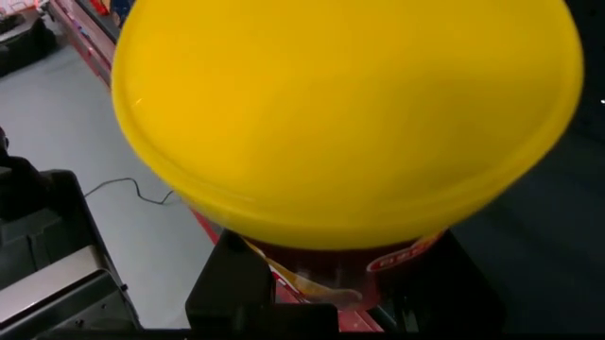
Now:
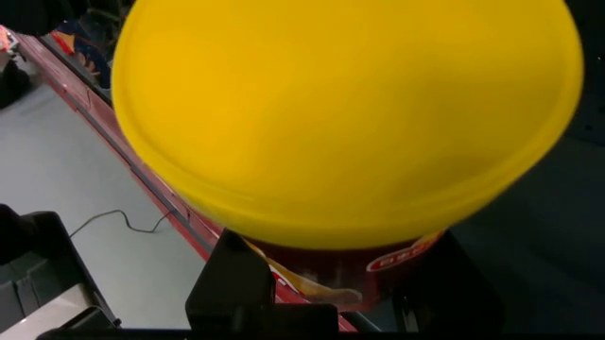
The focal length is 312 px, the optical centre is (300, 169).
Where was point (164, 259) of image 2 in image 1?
[170, 231]
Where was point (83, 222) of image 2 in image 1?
[97, 185]
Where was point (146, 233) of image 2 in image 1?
[155, 204]
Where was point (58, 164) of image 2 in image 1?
[76, 126]
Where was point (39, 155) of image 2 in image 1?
[59, 115]
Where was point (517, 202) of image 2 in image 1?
[561, 218]
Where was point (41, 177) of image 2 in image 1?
[59, 136]
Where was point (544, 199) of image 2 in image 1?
[592, 219]
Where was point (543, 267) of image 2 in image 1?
[586, 291]
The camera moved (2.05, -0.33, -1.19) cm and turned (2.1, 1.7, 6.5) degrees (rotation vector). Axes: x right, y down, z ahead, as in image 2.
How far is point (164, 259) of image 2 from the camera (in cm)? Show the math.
Match in image 1: (170, 231)
Lens distortion: small
Corrected for the turn = (170, 231) rotated by (-2.1, -1.7, -6.5) degrees = (167, 259)
Parallax in x = 167 − 164 = 3 px, too small to triangulate
Depth by eye ≈ 129.4 cm
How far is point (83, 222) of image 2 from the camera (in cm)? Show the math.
Match in image 1: (97, 185)
Lens distortion: small
Corrected for the turn = (97, 185) rotated by (-2.1, -1.7, -6.5) degrees = (87, 221)
Parallax in x = 87 − 83 = 4 px, too small to triangulate
Depth by eye ≈ 148.2 cm
